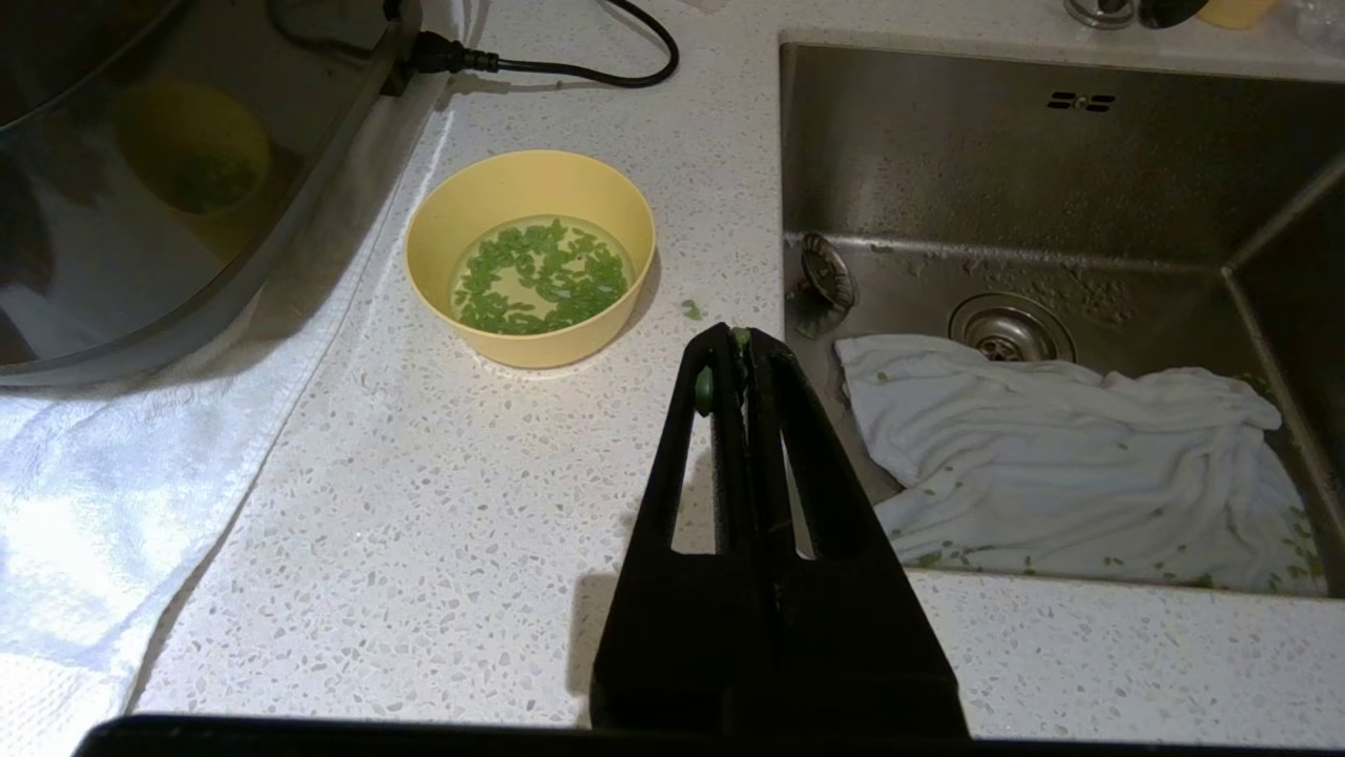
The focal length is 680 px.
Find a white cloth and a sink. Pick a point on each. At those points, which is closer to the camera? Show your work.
White cloth: at (1060, 452), depth ≈ 47.0 cm
Sink: at (1052, 179), depth ≈ 52.1 cm
Depths: 47.0 < 52.1
Closer to the camera: white cloth
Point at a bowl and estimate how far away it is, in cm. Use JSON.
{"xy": [531, 353], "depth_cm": 31.9}
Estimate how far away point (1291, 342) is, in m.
0.51
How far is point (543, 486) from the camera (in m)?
0.32
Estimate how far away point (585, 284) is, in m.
0.35
